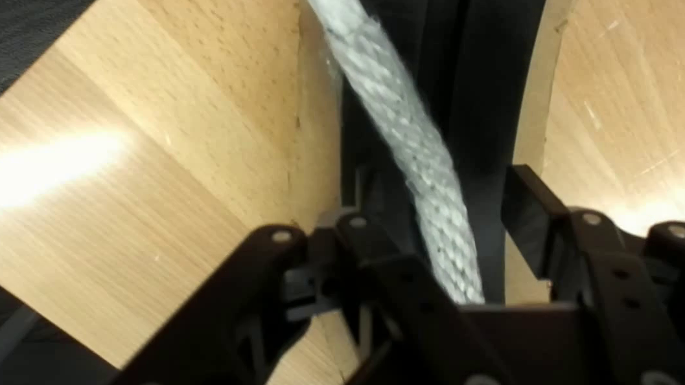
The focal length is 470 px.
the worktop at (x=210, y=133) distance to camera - 23 centimetres
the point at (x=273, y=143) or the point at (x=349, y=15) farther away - the point at (x=273, y=143)
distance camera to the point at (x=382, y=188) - 17 centimetres
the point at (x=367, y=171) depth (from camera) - 17 centimetres
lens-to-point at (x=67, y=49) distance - 22 centimetres
